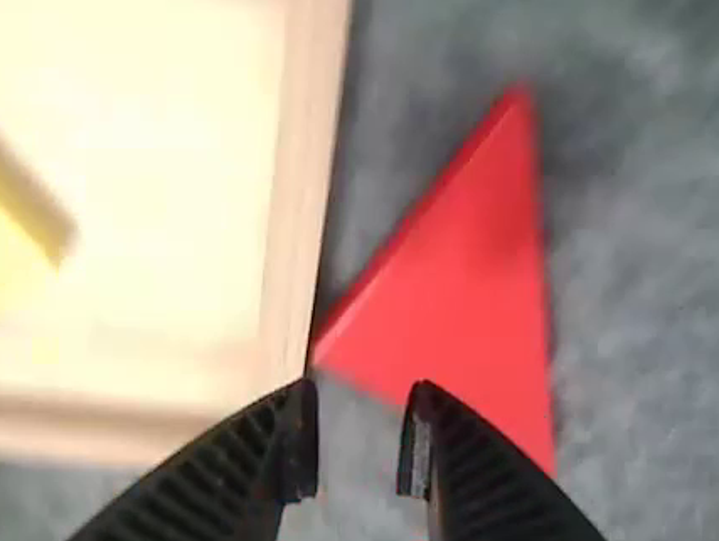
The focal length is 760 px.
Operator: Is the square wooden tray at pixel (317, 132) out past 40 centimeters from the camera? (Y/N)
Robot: N.
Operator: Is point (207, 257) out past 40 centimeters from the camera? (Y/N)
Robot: N.
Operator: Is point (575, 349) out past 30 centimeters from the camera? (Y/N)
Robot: N.
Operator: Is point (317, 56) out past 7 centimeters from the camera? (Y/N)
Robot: Y.
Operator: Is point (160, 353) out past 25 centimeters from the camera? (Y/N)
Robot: N.
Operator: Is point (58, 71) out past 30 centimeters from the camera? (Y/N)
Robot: N.
